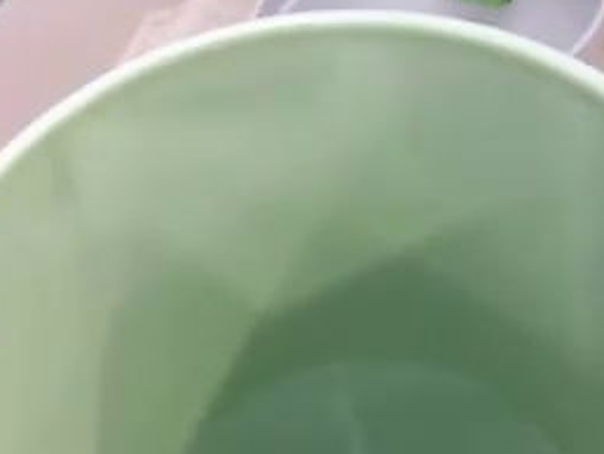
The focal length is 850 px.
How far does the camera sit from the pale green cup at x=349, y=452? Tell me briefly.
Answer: The depth is 0.160 meters.
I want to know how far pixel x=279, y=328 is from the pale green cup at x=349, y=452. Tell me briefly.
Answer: Estimated: 0.036 meters.
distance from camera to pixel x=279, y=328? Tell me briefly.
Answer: Roughly 0.140 meters from the viewpoint.
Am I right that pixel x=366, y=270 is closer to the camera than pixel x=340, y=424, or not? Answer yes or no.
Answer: yes
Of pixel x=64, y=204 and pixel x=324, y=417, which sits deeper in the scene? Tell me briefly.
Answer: Pixel x=324, y=417 is the more distant one.
